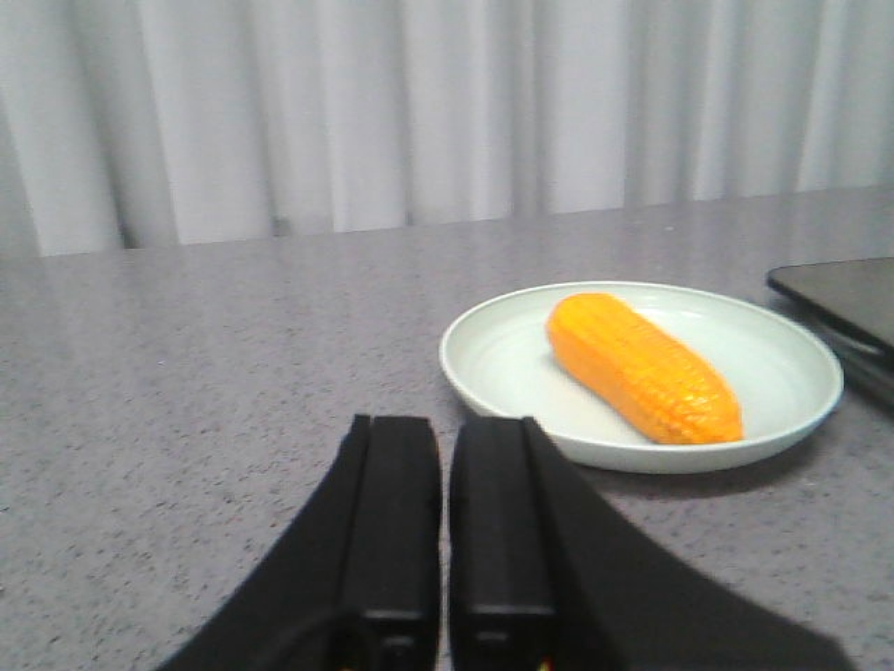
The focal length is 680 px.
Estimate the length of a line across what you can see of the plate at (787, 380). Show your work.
Actual size ~ 18.1 cm
Opposite edges: (440, 359), (839, 395)
Size in the image = sqrt((839 - 440)**2 + (395 - 359)**2) = 401 px
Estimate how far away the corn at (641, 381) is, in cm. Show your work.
Actual size ~ 4.6 cm
Opposite edges: (618, 412), (674, 338)
Size in the image = sqrt((674 - 618)**2 + (412 - 338)**2) = 93 px
Depth = focal length * actual size / size in the image = 680 * 4.6 / 93 = 33.6 cm
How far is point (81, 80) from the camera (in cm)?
61.4
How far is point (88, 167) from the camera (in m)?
0.64
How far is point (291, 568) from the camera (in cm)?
7.3
